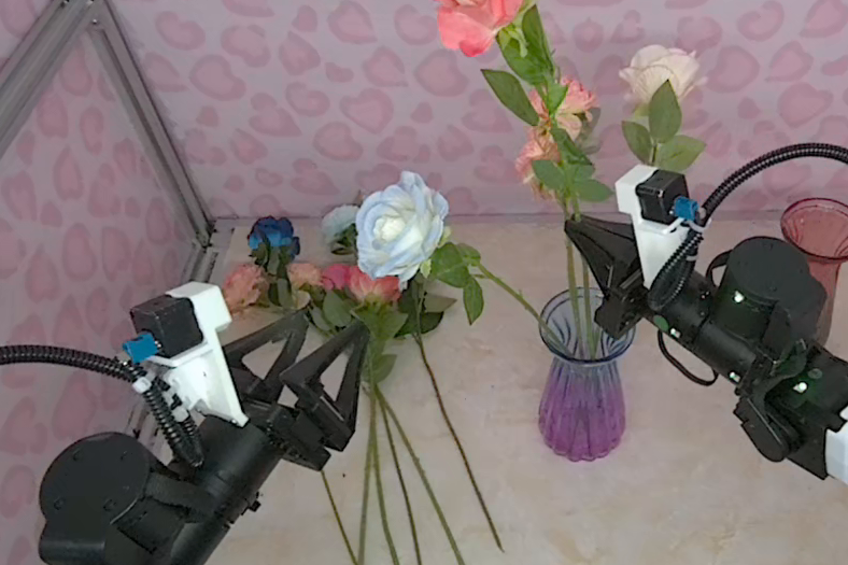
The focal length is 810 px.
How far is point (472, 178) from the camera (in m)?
1.214
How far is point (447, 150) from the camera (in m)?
1.185
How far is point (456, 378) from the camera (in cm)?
105.6
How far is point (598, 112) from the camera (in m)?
0.797
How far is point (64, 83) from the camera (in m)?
0.943
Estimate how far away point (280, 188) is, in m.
1.223
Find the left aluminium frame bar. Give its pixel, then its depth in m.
(14, 84), 0.815 m
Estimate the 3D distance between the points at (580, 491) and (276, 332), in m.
0.478
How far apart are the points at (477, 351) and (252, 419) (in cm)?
56.7
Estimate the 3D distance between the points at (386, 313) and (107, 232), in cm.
37.0
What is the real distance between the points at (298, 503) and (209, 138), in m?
0.549
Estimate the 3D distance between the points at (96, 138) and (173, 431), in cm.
69.0
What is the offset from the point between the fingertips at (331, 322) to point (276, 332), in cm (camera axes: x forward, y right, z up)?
0.0, -4.2, -0.7
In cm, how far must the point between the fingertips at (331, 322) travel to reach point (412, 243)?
8.4
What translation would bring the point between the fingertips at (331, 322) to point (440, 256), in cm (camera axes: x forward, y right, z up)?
4.5, 7.5, 5.1
